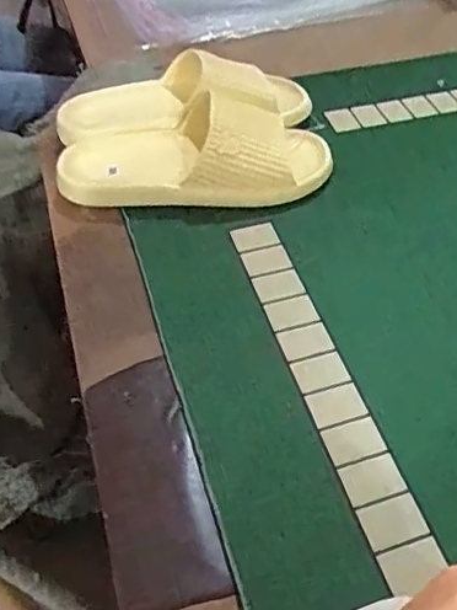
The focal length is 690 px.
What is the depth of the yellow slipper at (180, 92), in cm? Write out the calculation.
Edge pixels: (56, 115), (307, 94)
Real size across the line of sight ≈ 24.9 cm
Size in pixels = √((307 - 56)² + (115 - 94)²) = 252 px
Distance = focal length · real size / size in pixels = 690 · 24.9 / 252 = 68.2 cm
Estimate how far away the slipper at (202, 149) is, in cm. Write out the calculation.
Edge pixels: (58, 156), (332, 156)
Real size across the line of sight ≈ 25.1 cm
Size in pixels = 332 - 58 = 274 px
Distance = focal length · real size / size in pixels = 690 · 25.1 / 274 = 63.2 cm
